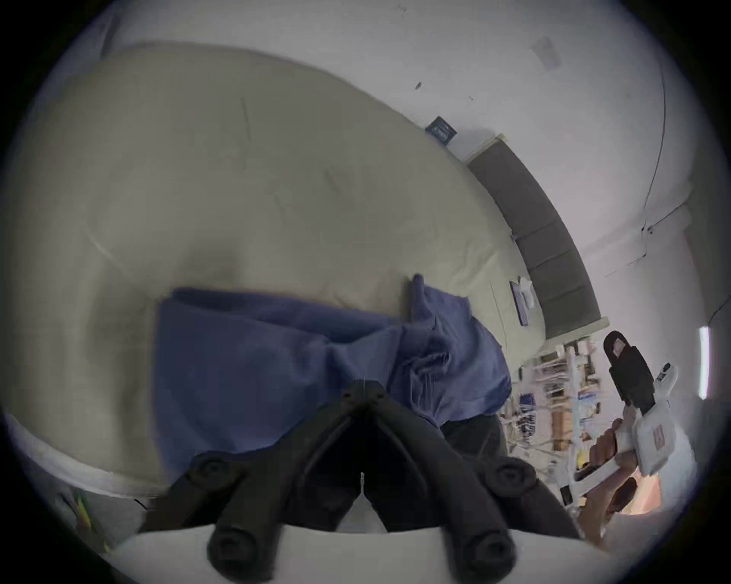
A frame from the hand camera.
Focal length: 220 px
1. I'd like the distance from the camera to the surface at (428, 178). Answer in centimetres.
45.8 cm.
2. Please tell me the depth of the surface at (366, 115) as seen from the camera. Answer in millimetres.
413 mm.
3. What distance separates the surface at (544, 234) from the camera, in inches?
29.4 in.
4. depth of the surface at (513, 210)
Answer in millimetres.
872 mm.
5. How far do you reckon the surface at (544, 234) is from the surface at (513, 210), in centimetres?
20.6 cm.
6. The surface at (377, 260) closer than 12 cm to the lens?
No.
